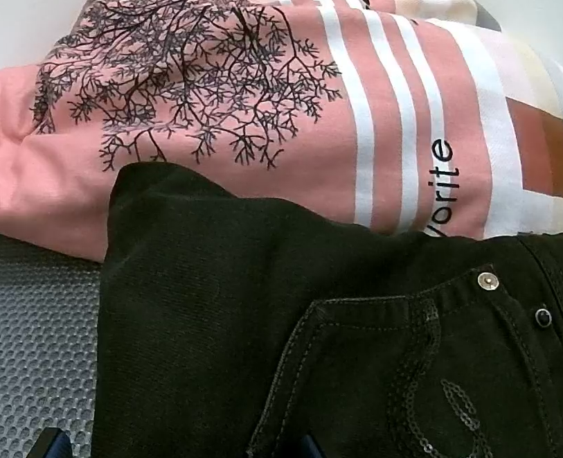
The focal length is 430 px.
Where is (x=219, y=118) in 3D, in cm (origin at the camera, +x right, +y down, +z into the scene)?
(-2.5, -4.9, 18.4)

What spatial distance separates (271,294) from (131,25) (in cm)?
18.6

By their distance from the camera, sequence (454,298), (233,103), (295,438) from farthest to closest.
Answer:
(233,103) → (454,298) → (295,438)

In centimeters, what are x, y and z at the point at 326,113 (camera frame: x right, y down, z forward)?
(2.1, -5.1, 18.4)

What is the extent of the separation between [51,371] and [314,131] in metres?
0.152

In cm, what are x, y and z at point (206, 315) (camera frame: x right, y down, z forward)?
(-2.1, 2.4, 11.6)

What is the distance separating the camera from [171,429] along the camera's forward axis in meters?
0.092

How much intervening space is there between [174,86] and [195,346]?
0.446 feet

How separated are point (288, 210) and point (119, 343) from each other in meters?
0.078

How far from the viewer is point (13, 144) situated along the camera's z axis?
197 mm

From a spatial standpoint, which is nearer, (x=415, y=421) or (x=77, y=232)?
(x=415, y=421)

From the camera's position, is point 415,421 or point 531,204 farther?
point 531,204

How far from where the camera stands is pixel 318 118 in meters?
0.183

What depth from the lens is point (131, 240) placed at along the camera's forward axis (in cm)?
13.0

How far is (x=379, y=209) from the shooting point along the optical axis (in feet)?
0.639

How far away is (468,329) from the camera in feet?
0.487

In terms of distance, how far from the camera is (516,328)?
147 mm

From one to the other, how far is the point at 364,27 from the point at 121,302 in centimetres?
17.9

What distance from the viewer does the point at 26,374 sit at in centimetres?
14.7

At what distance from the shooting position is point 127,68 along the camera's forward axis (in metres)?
0.197

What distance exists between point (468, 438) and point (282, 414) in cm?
6.3

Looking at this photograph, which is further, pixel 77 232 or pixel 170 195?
pixel 77 232

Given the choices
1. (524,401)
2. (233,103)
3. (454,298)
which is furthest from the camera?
(233,103)
